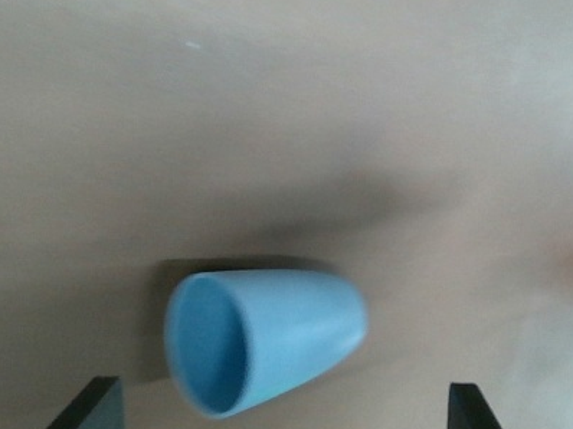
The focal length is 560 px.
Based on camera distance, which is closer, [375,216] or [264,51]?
[264,51]

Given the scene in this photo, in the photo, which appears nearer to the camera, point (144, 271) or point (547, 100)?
point (144, 271)

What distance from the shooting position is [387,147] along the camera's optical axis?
15.35 inches

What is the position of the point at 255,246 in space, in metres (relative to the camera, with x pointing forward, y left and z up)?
(0.349, 0.019, -0.020)

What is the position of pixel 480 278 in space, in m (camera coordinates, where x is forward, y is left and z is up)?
(0.520, -0.184, -0.061)

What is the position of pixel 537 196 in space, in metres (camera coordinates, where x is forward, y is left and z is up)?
(0.538, -0.250, 0.018)

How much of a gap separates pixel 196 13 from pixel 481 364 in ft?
1.540

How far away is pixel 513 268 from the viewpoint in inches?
21.77

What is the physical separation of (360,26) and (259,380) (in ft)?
0.712

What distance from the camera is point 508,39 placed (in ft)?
1.421

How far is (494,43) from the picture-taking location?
42.4 cm

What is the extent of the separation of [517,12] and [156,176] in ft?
1.043

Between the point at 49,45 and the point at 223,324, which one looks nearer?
the point at 49,45

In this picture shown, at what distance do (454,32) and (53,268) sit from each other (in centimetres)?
30.4

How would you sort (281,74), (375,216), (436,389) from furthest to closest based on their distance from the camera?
(436,389), (375,216), (281,74)

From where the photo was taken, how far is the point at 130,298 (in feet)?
1.015

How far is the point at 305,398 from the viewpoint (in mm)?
424

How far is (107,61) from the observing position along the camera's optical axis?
262 mm

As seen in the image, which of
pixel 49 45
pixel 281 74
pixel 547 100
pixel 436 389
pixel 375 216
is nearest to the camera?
pixel 49 45

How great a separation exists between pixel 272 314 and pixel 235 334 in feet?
0.182

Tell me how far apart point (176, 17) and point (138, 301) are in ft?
0.497

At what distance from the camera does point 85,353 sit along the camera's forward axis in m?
0.304

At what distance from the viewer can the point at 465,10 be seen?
0.393 m
